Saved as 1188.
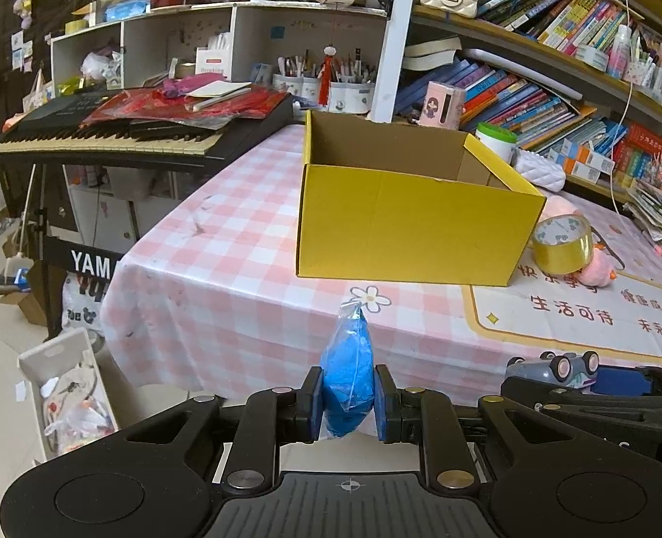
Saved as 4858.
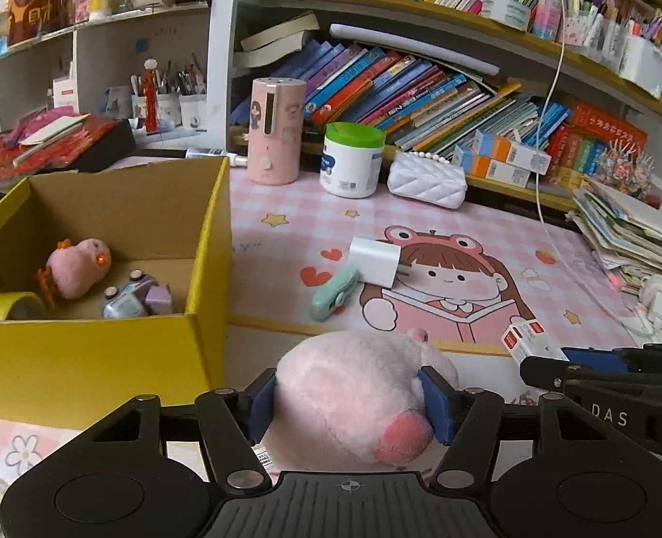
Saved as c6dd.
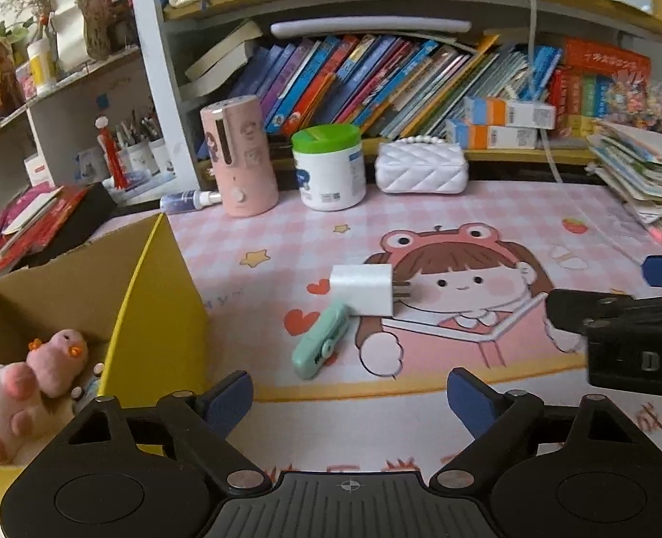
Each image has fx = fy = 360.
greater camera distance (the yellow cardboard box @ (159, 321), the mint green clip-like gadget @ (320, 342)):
The mint green clip-like gadget
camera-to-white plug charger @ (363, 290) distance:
30 centimetres
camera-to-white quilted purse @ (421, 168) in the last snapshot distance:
46 centimetres
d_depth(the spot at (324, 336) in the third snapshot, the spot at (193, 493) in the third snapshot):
22 centimetres
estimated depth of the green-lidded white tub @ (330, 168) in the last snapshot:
45 centimetres
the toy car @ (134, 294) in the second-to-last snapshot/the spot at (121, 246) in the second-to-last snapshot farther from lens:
The spot at (121, 246) in the second-to-last snapshot
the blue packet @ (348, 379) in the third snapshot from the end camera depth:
14 centimetres
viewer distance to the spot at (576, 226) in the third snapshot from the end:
40 centimetres
